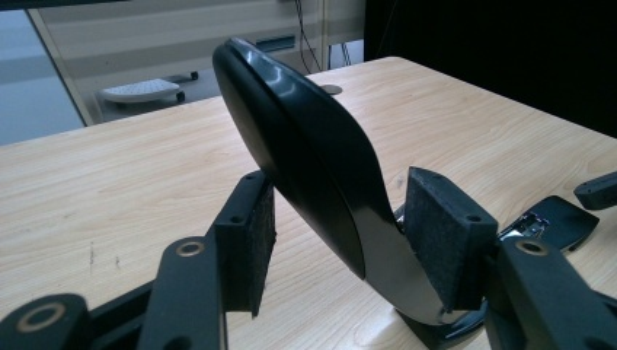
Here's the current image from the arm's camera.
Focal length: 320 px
### 10 cm — is the spot at (331, 293) closer than that to the camera?
[A] Yes [B] No
B

### 30 cm — is the spot at (393, 150) closer than that to the camera?
[A] No [B] Yes
A

### 10 cm — is the spot at (50, 283) closer than that to the camera?
[A] No [B] Yes
A

### 30 cm — is the spot at (108, 156) closer than that to the camera?
[A] No [B] Yes
A

